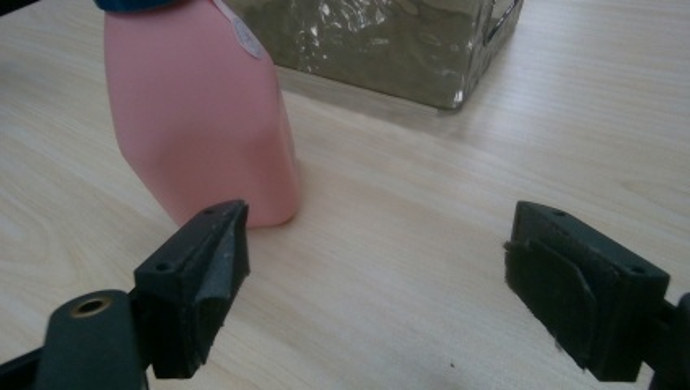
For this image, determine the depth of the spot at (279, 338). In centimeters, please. 15.5
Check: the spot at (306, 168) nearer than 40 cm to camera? yep
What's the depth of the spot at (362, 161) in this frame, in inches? 8.6
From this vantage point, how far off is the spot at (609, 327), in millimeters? 67
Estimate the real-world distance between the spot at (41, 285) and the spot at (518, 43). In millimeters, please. 366
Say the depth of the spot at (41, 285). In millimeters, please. 185
